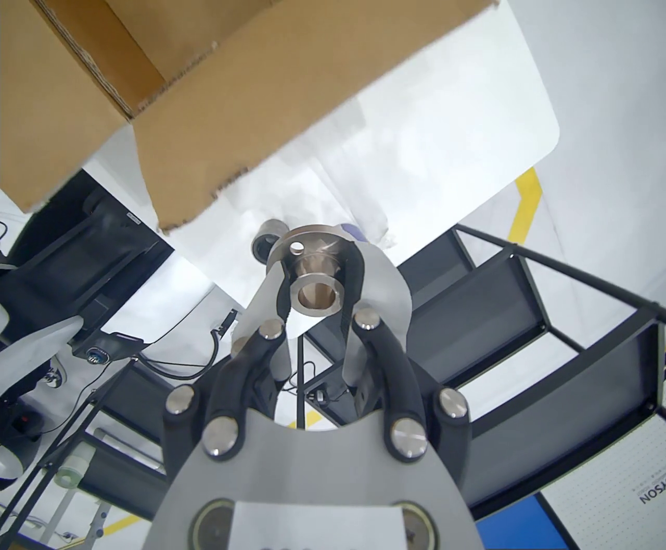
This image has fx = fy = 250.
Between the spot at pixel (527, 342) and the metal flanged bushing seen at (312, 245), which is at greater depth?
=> the spot at pixel (527, 342)
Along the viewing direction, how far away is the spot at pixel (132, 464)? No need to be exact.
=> 0.88 meters
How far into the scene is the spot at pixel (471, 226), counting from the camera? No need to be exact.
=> 1.06 meters
